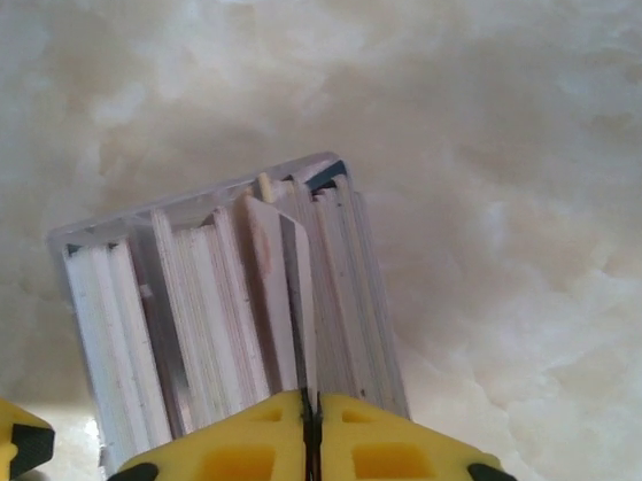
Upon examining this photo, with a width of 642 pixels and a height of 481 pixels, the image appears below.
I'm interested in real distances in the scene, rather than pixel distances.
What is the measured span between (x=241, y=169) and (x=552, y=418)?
0.154 m

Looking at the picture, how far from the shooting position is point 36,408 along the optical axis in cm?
19.8

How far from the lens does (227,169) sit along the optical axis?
183mm

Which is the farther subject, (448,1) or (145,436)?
(448,1)

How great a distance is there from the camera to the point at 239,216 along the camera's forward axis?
0.394ft

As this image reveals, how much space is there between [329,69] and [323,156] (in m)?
0.034

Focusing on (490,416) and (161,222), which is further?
(490,416)

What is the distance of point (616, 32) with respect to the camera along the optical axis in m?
0.163

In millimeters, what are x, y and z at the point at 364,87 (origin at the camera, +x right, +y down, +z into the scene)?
(17, -59, 175)

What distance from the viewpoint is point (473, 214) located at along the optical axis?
0.171 meters

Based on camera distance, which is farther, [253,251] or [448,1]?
[448,1]

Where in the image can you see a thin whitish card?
(301, 309)

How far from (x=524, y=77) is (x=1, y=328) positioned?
243mm

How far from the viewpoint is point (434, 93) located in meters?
0.171

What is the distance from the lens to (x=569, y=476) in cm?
17.0

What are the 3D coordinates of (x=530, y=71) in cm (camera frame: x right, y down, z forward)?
(7.7, -6.2, 16.7)

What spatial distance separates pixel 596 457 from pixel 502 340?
0.182ft

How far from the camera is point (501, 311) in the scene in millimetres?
171
